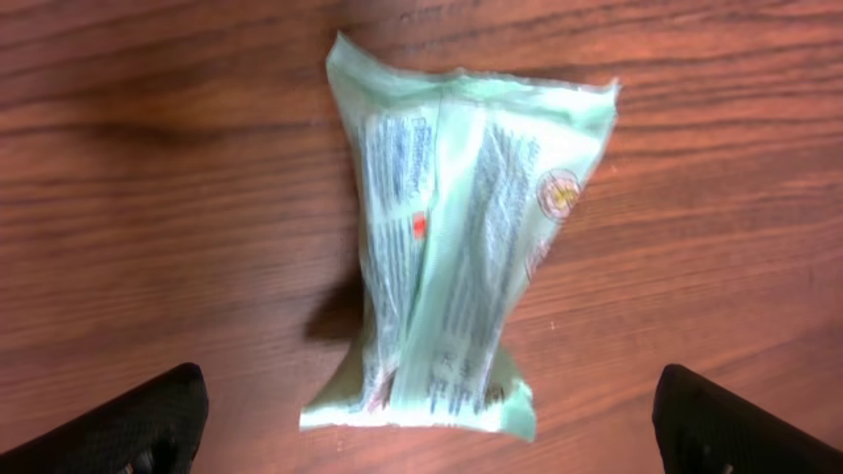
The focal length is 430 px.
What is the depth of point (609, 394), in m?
0.216
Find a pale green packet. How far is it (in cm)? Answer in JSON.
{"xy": [461, 224], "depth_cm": 11.5}
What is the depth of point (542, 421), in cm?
21.6
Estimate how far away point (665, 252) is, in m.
0.179
